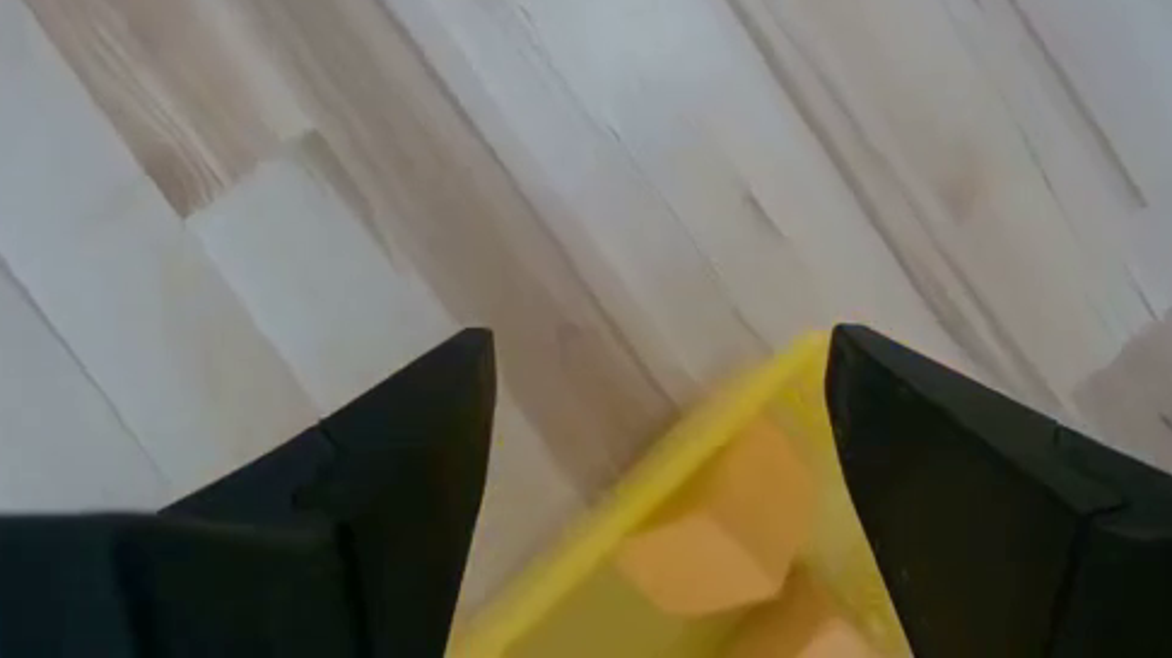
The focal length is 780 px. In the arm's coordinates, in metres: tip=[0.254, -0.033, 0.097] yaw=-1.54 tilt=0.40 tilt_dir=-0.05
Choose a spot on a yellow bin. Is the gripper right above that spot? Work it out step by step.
Yellow bin: pixel (567, 613)
Where the gripper would land: (618, 311)
Offset right in the image ~ -0.015 m
Offset up in the image ~ -0.083 m
Image right, in the arm's axes = (cos(yaw), sin(yaw)) = (cos(-1.54), sin(-1.54)) = (0.031, -1.000)
Image up, in the arm's axes = (-sin(yaw), cos(yaw)) = (1.000, 0.031)
Move = offset right * image right + offset up * image up = -0.015 * (0.031, -1.000) + (-0.083) * (1.000, 0.031) = (-0.083, 0.012) m
Target = tip + move = (0.254, -0.033) + (-0.083, 0.012) = (0.171, -0.021) m
Length of the move = sqrt((-0.083)**2 + 0.012**2) = 0.084 m
Lined up (within 0.02 m)? 0.084 >= 0.02, so no
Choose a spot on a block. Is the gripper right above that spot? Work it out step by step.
Block: pixel (707, 560)
Where the gripper would land: (618, 311)
Offset right in the image ~ 0.020 m
Offset up in the image ~ -0.060 m
Image right, in the arm's axes = (cos(yaw), sin(yaw)) = (cos(-1.54), sin(-1.54)) = (0.031, -1.000)
Image up, in the arm's axes = (-sin(yaw), cos(yaw)) = (1.000, 0.031)
Move = offset right * image right + offset up * image up = 0.020 * (0.031, -1.000) + (-0.060) * (1.000, 0.031) = (-0.059, -0.022) m
Target = tip + move = (0.254, -0.033) + (-0.059, -0.022) = (0.195, -0.055) m
Length of the move = sqrt((-0.059)**2 + (-0.022)**2) = 0.063 m
Lined up (within 0.02 m)? 0.063 >= 0.02, so no
